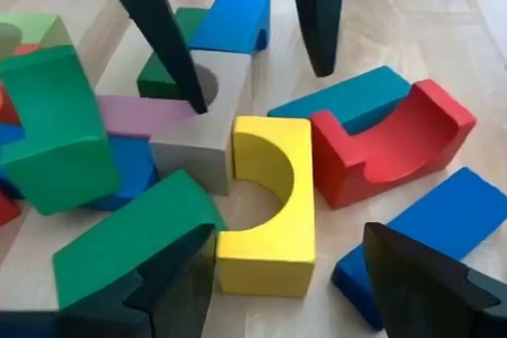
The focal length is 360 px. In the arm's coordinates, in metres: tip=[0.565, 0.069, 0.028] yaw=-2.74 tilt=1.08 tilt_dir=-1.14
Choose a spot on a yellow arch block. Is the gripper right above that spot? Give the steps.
Yellow arch block: at (265, 252)
Going straight down, the gripper lands at: (291, 234)
Offset right in the image ≈ -0.008 m
Offset up in the image ≈ -0.006 m
Image right, in the arm's axes = (cos(yaw), sin(yaw)) = (cos(-2.74), sin(-2.74)) = (-0.920, -0.391)
Image up, in the arm's axes = (-sin(yaw), cos(yaw)) = (0.391, -0.920)
Move = offset right × image right + offset up × image up = -0.008 × (-0.920, -0.391) + (-0.006) × (0.391, -0.920) = (0.005, 0.009) m
Target = tip + move = (0.565, 0.069) + (0.005, 0.009) = (0.570, 0.078) m
Distance to move = √(0.005² + 0.009²) = 0.010 m
Lined up (within 0.02 m)? 0.010 < 0.02, so yes
